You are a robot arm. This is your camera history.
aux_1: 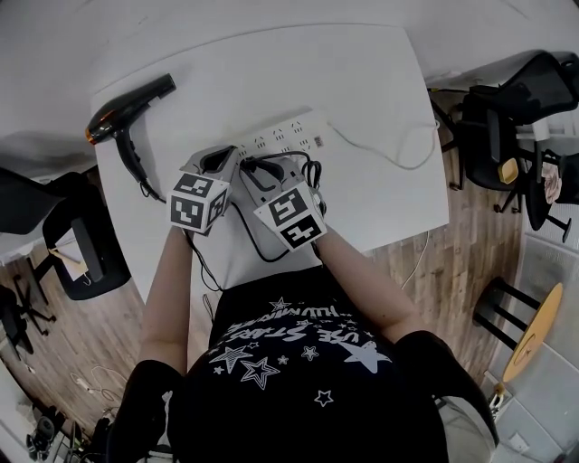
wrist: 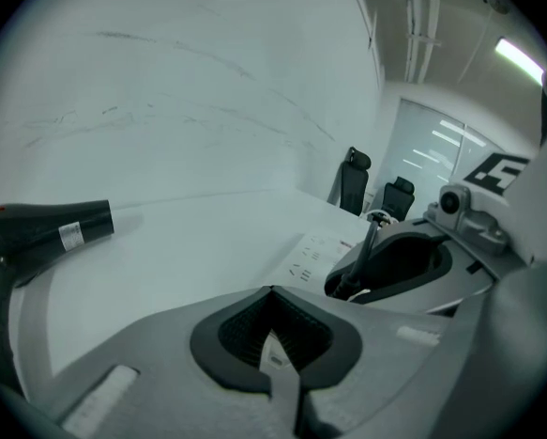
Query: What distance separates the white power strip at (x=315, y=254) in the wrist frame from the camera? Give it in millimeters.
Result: around 185 millimetres
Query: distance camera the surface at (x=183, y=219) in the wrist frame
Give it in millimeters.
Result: around 219 millimetres
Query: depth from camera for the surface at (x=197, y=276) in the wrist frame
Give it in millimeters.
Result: around 138 millimetres
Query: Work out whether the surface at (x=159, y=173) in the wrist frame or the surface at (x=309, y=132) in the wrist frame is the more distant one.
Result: the surface at (x=309, y=132) in the wrist frame
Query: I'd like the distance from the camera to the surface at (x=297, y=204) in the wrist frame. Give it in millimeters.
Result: around 445 millimetres
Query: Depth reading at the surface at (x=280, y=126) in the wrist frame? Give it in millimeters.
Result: around 405 millimetres
